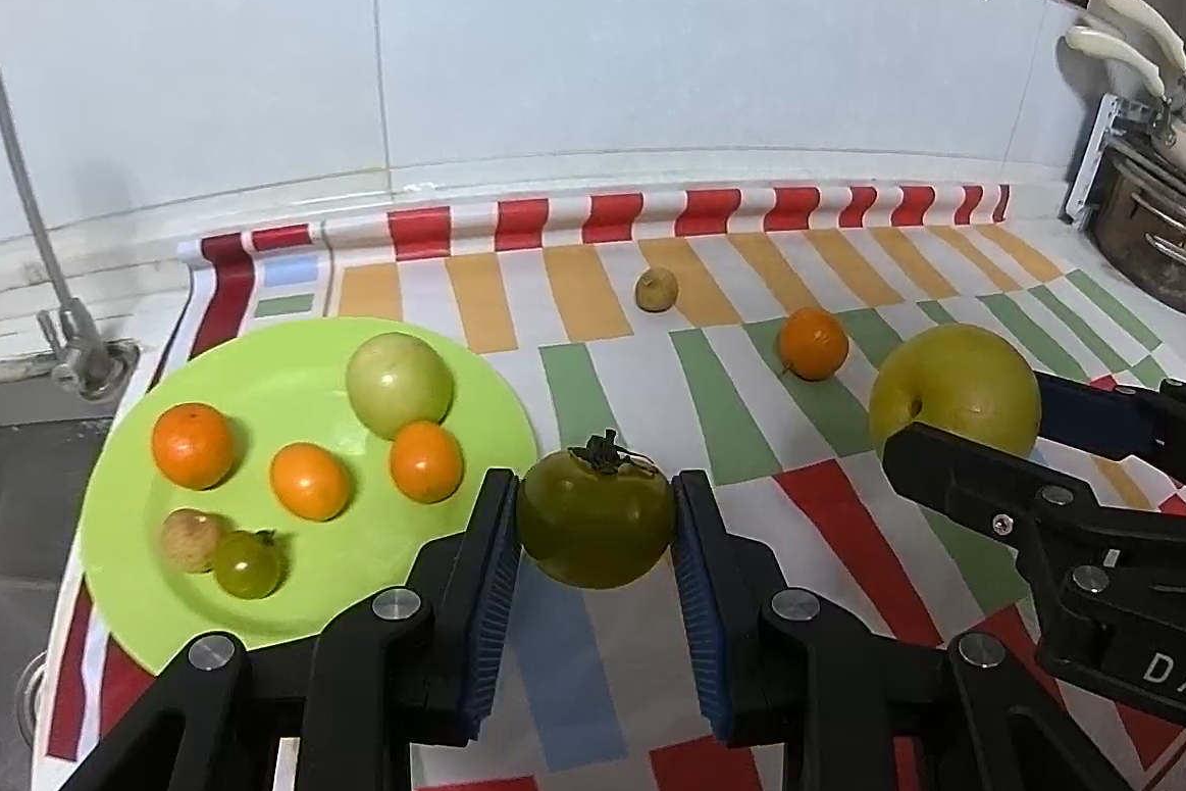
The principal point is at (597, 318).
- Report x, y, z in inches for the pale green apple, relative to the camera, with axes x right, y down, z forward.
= -3.3, 1.0, 10.4
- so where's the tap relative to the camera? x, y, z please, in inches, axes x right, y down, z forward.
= -12.7, 0.3, 11.6
